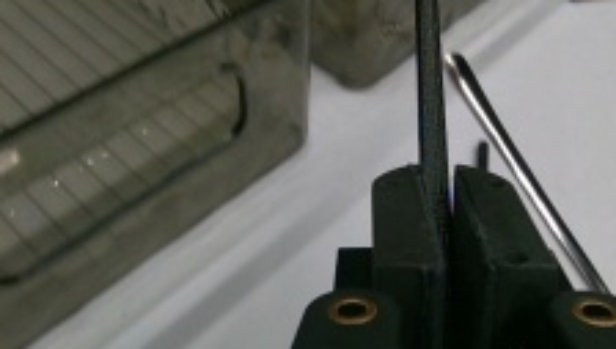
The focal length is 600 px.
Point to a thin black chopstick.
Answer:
(427,56)

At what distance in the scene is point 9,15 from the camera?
0.923 feet

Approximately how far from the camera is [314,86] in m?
0.259

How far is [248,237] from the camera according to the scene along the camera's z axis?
212 mm

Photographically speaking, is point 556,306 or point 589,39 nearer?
point 556,306

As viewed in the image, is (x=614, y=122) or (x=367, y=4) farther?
(x=614, y=122)

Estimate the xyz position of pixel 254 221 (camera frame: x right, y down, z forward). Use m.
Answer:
(-0.018, 0.017, 0.216)

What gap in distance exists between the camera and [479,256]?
77 mm

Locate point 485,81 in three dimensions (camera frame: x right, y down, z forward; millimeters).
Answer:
(81, -43, 264)

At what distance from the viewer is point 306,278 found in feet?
0.664

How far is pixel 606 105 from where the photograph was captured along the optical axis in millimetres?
256

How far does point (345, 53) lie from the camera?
0.246m

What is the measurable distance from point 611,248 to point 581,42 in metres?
0.122

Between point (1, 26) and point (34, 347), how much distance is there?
0.155 m

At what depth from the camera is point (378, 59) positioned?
0.815ft

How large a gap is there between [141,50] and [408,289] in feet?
0.729

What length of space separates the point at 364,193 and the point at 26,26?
0.169 meters

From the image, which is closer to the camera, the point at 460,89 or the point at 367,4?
the point at 367,4
